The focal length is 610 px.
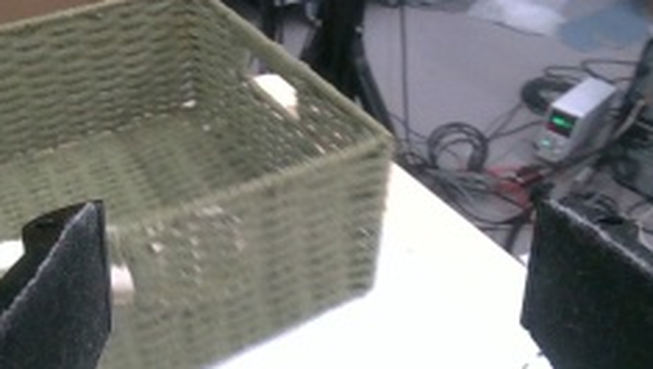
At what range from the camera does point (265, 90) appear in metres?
0.433

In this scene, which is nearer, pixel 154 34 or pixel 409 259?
pixel 409 259

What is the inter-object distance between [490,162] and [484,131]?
14.9cm

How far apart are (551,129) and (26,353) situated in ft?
5.399

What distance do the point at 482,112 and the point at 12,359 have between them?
1.877m

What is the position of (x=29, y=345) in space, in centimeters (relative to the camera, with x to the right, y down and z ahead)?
(-3.7, 2.0, 7.0)

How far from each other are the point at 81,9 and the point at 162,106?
11.5cm

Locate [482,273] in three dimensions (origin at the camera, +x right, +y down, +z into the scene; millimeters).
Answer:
(105, 61, 426)

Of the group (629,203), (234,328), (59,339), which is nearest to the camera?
(59,339)

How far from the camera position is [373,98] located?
1.447 metres

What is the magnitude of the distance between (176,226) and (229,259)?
42mm

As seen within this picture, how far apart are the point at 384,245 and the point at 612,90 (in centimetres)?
138.9

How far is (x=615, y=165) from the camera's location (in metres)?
1.579

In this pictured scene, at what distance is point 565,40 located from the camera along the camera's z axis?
2250 mm

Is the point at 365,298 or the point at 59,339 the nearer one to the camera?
the point at 59,339

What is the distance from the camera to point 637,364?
80 millimetres

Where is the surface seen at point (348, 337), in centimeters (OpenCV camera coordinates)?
(1.3, 9.5, 37.4)

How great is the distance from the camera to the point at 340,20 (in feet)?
4.523

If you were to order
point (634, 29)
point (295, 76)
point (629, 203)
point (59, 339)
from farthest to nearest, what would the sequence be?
1. point (634, 29)
2. point (629, 203)
3. point (295, 76)
4. point (59, 339)

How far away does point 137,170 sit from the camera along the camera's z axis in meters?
0.478

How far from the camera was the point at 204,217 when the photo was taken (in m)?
0.287

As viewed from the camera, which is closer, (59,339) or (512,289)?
(59,339)

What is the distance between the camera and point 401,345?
37.2cm
